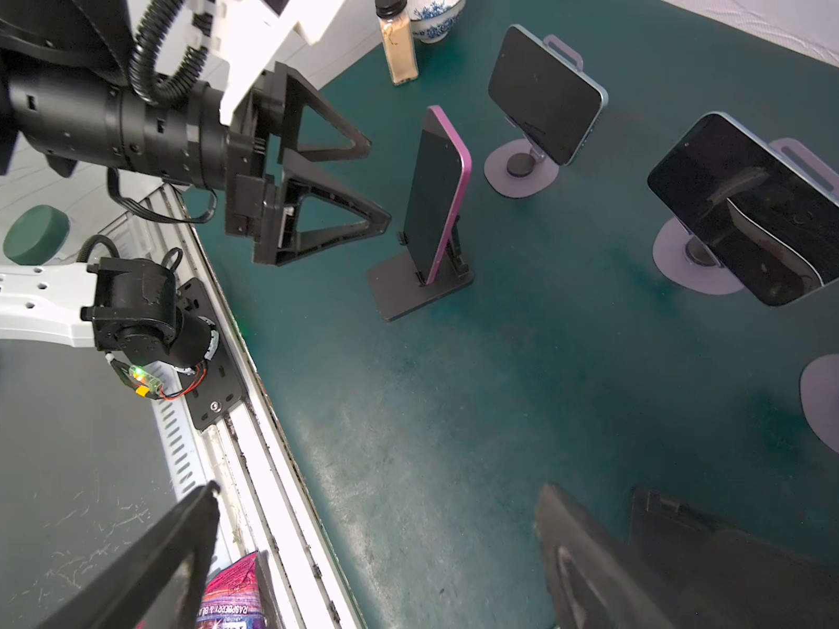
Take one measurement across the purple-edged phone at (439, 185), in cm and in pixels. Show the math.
Physical span ~ 13.8 cm
Edge pixels: (422, 277), (451, 124)
Span in pixels = sqrt((451 - 422)**2 + (277 - 124)**2) = 156 px
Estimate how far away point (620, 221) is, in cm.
38.9
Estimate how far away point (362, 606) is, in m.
0.314
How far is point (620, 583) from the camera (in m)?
0.061
